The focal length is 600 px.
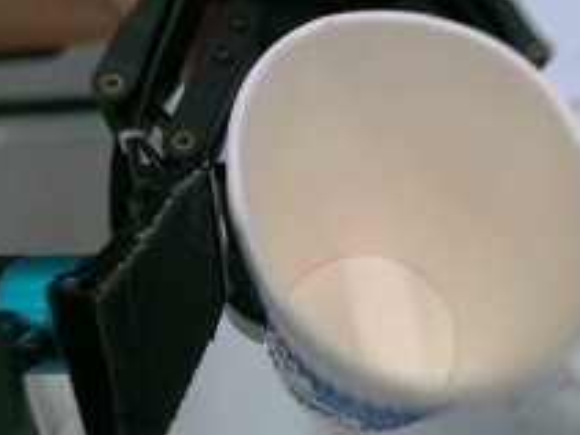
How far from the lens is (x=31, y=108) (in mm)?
1542

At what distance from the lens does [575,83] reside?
0.418 metres

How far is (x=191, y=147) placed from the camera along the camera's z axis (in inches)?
5.92

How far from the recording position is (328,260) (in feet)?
0.505

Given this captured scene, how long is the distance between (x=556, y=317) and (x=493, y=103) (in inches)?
1.80

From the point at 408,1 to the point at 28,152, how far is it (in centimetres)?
139.4

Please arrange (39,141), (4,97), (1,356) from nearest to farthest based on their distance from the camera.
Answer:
(1,356) < (39,141) < (4,97)

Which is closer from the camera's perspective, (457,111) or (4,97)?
(457,111)

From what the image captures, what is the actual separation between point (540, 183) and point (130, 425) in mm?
88

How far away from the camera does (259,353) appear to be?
0.278 m

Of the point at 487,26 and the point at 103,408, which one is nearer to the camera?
the point at 103,408

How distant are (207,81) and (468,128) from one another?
67mm

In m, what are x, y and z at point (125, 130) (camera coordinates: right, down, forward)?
(-0.040, -0.021, 0.157)

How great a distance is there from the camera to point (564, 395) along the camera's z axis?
24.7 cm

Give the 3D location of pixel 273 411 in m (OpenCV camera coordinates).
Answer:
(-0.006, 0.083, 0.257)

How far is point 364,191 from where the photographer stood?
14.6 centimetres

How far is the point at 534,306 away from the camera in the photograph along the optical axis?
0.115m

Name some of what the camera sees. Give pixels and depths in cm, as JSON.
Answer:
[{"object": "cup", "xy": [416, 251], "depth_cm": 15.2}]
